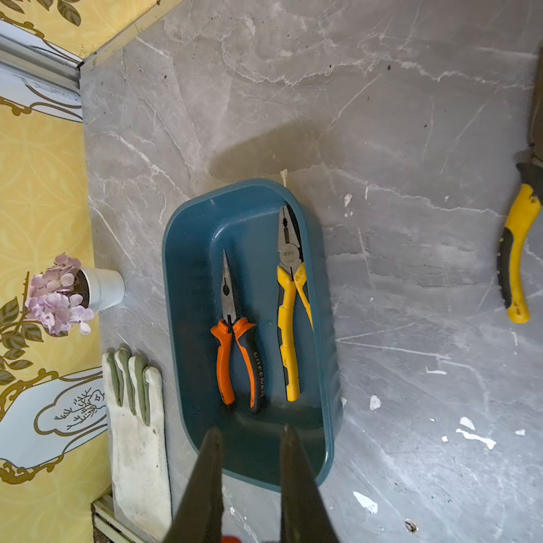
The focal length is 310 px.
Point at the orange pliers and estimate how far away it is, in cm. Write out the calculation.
Position in the image: (231, 326)
Edges: (214, 336), (255, 330)
Size in pixels = sqrt((255 - 214)**2 + (336 - 330)**2) = 41 px
Real size ~ 4.6 cm
Distance = focal length * real size / size in pixels = 310 * 4.6 / 41 = 34.8 cm
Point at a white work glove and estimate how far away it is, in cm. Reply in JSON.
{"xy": [131, 379], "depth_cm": 45.1}
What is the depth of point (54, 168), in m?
0.518
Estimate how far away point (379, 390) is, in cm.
26.4
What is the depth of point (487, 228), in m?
0.216
